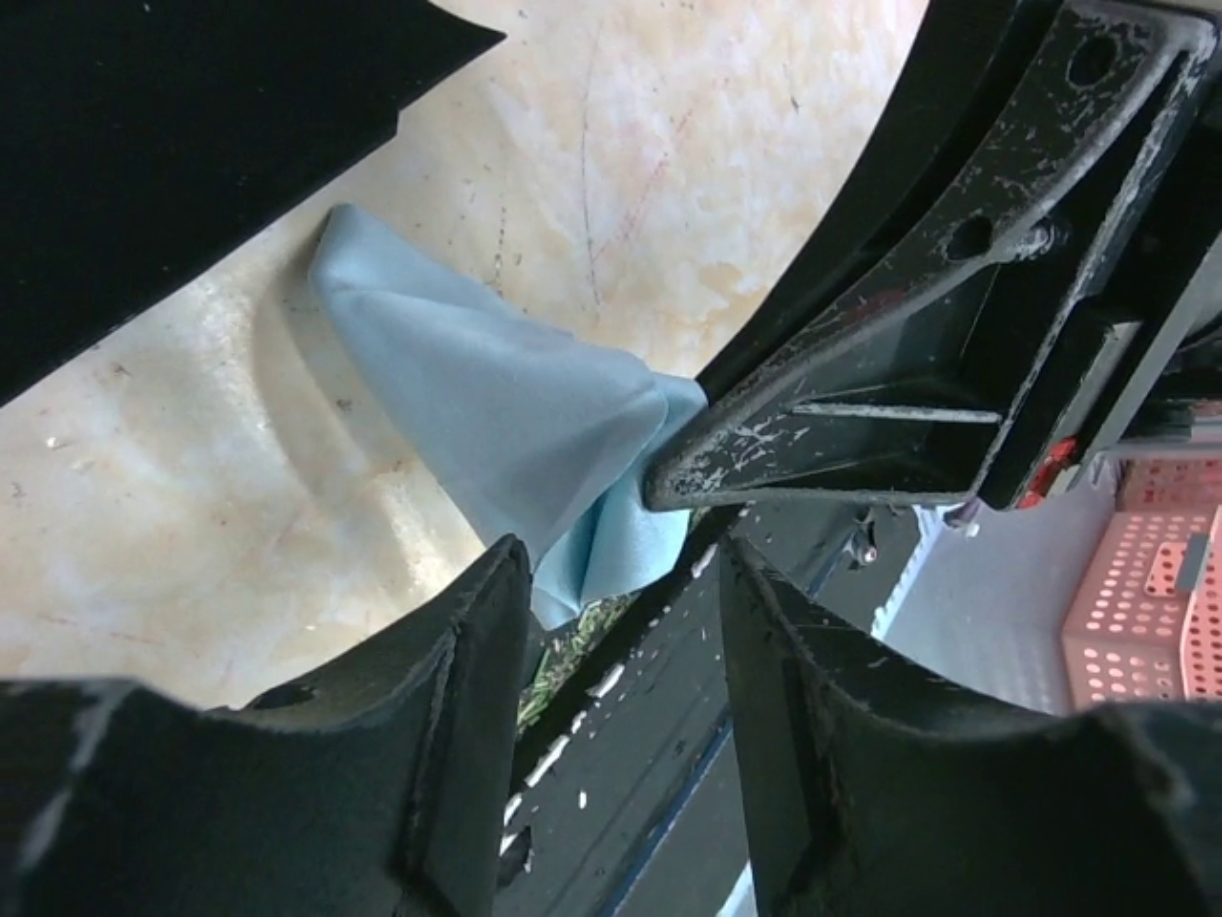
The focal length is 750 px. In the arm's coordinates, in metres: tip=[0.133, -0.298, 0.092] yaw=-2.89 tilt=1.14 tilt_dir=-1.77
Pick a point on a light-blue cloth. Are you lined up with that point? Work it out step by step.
Light-blue cloth: pixel (537, 425)
Where the gripper would land if it went straight down: (561, 552)
Error right in the image: about -0.010 m
Error up in the image: about 0.027 m
Image right, in the arm's axes = (cos(yaw), sin(yaw)) = (cos(-2.89), sin(-2.89)) = (-0.969, -0.249)
Image up, in the arm's axes = (-sin(yaw), cos(yaw)) = (0.249, -0.969)
Move = error right * image right + error up * image up = -0.010 * (-0.969, -0.249) + 0.027 * (0.249, -0.969) = (0.016, -0.024) m
Target = tip + move = (0.133, -0.298) + (0.016, -0.024) = (0.149, -0.322) m
Length of the move = sqrt(0.016^2 + (-0.024)^2) = 0.029 m
Lined up (within 0.02 m)? 0.029 >= 0.02, so no
